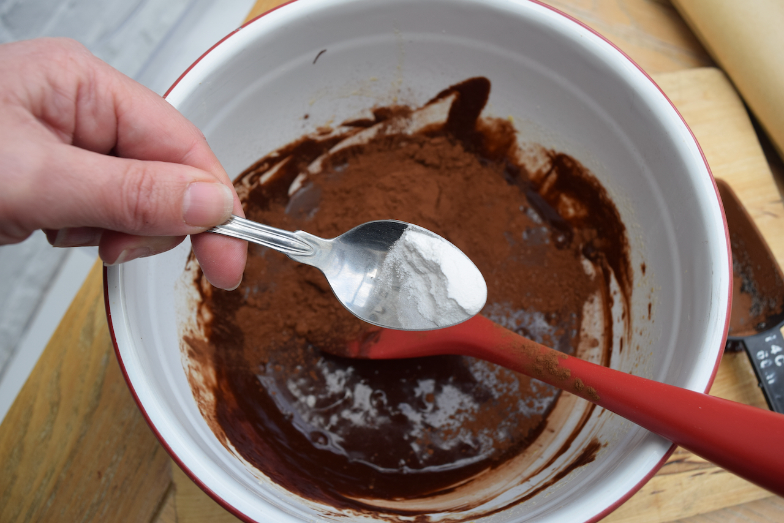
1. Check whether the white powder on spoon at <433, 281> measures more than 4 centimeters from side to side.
no
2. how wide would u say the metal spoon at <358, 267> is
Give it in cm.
about 2.8 centimeters
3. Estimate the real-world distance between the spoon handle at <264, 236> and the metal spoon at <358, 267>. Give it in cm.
about 3.3 centimeters
